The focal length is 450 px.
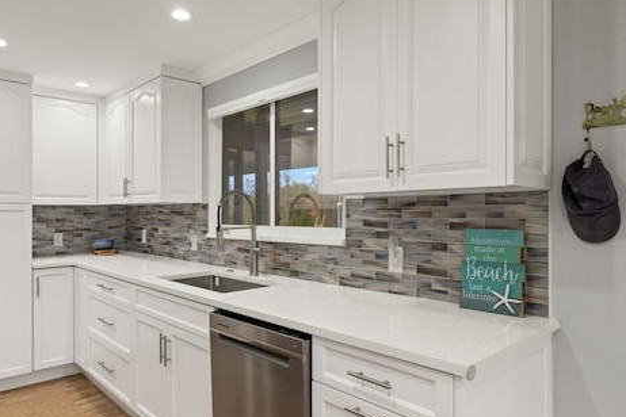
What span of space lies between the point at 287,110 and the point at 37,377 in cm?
285

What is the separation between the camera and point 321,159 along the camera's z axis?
1.99 meters

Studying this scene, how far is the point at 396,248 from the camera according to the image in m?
2.14

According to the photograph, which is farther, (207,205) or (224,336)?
(207,205)

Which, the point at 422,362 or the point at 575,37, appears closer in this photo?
the point at 422,362

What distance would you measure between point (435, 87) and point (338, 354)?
979 millimetres

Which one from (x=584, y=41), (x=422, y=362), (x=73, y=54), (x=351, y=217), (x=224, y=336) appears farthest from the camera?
(x=73, y=54)

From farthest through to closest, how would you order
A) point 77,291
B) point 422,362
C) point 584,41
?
1. point 77,291
2. point 584,41
3. point 422,362

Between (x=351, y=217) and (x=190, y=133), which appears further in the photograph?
(x=190, y=133)

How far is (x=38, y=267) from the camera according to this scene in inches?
135

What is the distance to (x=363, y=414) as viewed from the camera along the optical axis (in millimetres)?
1415

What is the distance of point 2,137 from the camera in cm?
326

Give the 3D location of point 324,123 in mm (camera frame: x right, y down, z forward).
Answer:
(49, -370, 1980)

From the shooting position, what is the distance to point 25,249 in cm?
336

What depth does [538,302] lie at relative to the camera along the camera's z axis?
5.59 feet

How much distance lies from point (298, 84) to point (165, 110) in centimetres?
116

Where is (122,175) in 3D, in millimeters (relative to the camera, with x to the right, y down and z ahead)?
(-1576, -273, 3682)

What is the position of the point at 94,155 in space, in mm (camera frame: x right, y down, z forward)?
(-1964, -479, 3988)

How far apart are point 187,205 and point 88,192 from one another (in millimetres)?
1041

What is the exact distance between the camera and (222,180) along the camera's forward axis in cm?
340

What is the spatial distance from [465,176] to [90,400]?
3.04 m

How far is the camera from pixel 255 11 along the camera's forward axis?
2355mm

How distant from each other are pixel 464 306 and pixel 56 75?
3317 mm
